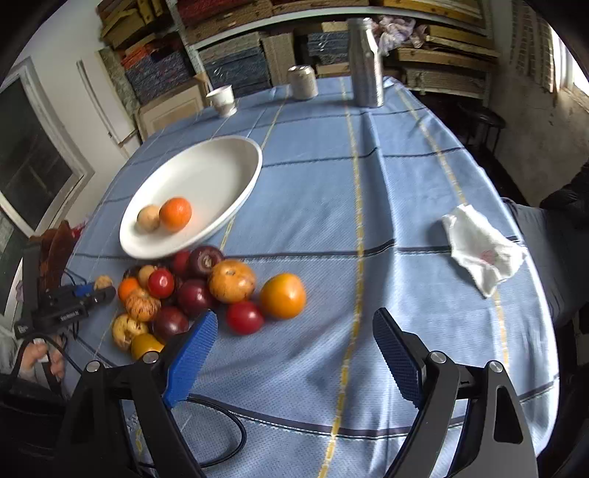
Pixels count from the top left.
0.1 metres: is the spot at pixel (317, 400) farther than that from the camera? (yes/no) Yes.
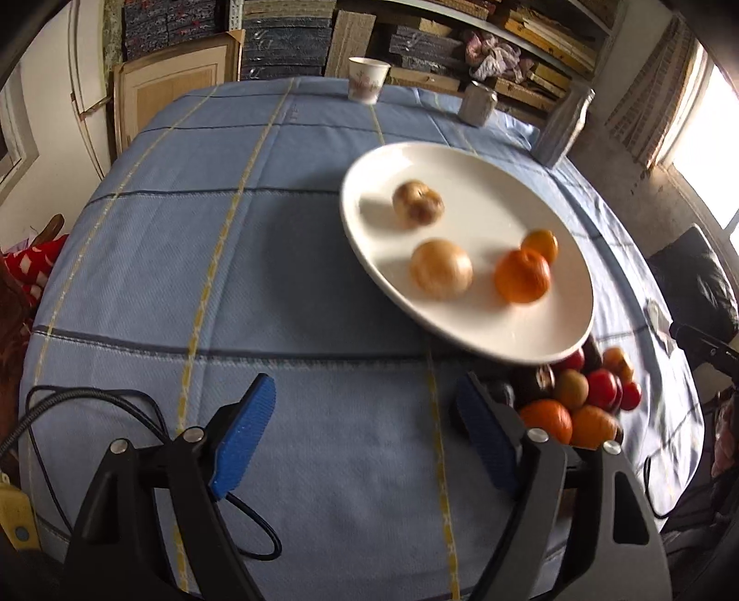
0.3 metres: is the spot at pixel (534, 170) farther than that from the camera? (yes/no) Yes.
